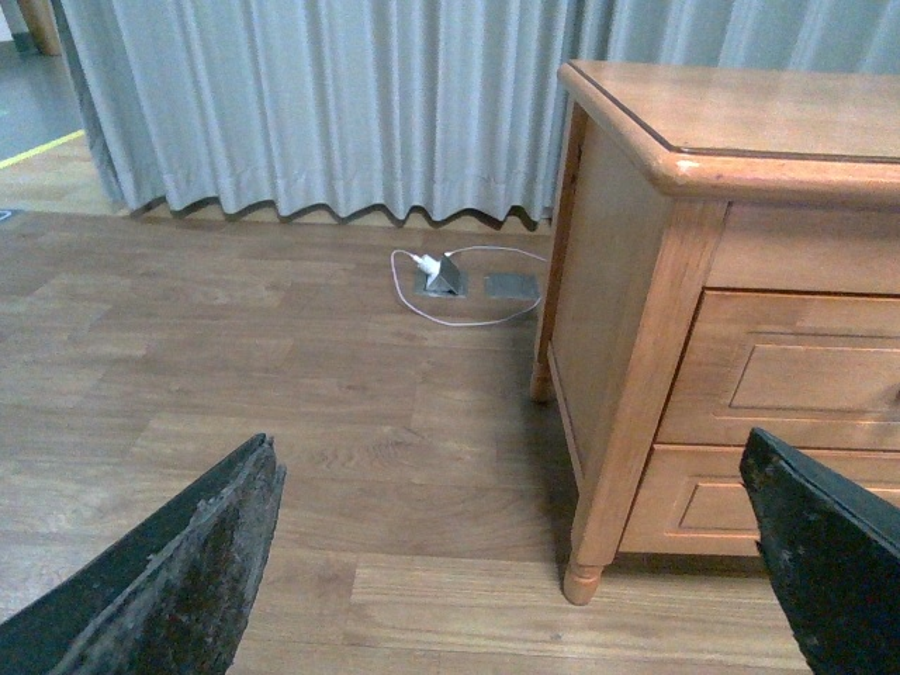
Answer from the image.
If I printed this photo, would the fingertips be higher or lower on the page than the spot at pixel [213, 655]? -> Higher.
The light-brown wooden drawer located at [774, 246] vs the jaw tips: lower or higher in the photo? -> Higher.
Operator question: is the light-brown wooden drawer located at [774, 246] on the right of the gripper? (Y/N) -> Y.
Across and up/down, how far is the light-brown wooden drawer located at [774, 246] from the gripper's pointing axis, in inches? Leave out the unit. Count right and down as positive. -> 8.2, 2.4
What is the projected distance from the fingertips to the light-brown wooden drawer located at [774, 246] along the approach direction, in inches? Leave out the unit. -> 11.0
